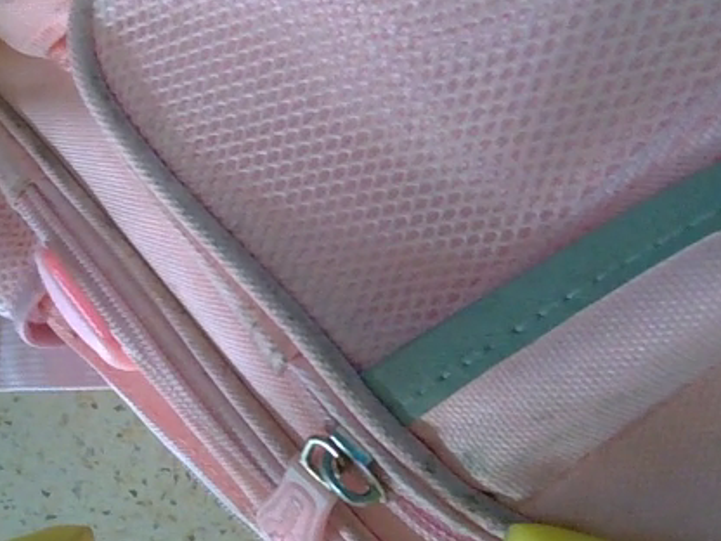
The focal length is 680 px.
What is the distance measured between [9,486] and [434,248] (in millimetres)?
185

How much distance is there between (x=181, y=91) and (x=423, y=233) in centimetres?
4.1

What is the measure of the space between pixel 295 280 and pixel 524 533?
4.5 cm

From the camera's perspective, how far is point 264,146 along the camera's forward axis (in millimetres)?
95

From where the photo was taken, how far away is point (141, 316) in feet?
0.401

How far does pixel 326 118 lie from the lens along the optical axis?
0.092 m

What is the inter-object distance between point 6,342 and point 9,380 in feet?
0.042

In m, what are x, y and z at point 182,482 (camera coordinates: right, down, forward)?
(-0.054, 0.065, 0.199)

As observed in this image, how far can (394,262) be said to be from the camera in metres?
0.092

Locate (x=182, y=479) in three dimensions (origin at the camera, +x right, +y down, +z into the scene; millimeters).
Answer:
(-54, 64, 199)

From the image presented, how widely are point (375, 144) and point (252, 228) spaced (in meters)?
0.022

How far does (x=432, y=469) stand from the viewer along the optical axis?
0.314 feet

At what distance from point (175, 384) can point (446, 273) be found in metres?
0.057

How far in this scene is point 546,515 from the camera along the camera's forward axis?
0.095 metres

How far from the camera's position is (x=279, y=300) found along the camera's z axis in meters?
0.097

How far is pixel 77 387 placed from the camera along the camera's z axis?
8.10 inches

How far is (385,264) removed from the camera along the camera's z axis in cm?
9.3

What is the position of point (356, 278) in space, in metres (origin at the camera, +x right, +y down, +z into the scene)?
(-0.001, 0.001, 0.094)
